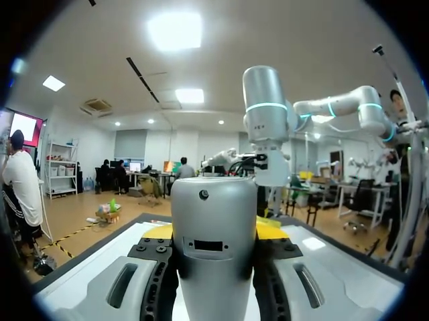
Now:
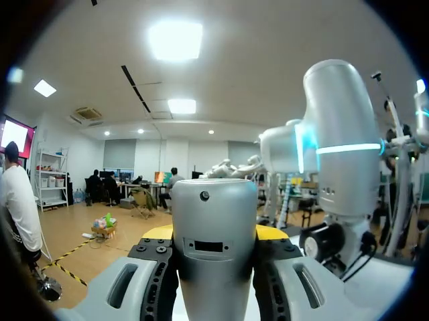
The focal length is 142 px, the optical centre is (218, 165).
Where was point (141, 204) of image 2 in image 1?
[149, 193]
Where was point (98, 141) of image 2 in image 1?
[109, 132]
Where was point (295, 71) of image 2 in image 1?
[302, 58]
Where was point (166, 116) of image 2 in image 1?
[175, 106]
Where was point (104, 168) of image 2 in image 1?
[115, 158]
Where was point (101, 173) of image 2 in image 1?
[112, 163]
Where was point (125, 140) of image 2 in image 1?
[136, 130]
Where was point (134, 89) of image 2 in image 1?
[141, 79]
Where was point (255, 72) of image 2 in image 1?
[260, 60]
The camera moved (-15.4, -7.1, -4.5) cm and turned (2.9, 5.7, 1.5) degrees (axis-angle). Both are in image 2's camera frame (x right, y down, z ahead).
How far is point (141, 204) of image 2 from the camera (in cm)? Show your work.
Match in image 1: (149, 193)
Lens distortion: too large to triangulate
Depth ≈ 305.4 cm
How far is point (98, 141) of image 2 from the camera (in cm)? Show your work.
Match in image 1: (109, 132)
Lens distortion: too large to triangulate
Depth ≈ 406.2 cm
